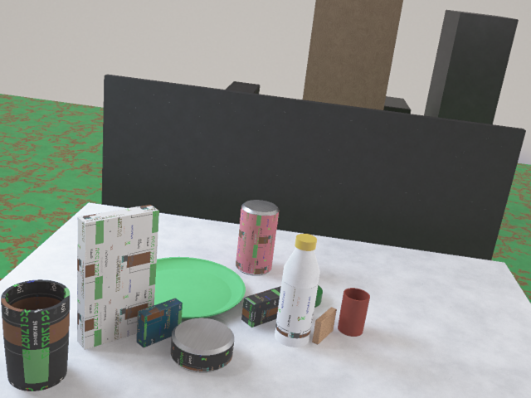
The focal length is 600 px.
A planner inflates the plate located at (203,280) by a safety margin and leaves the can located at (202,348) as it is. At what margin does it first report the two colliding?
3.0 cm
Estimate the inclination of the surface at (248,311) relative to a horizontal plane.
90°
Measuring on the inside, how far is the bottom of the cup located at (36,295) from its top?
10.4 cm
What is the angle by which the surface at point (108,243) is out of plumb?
0°
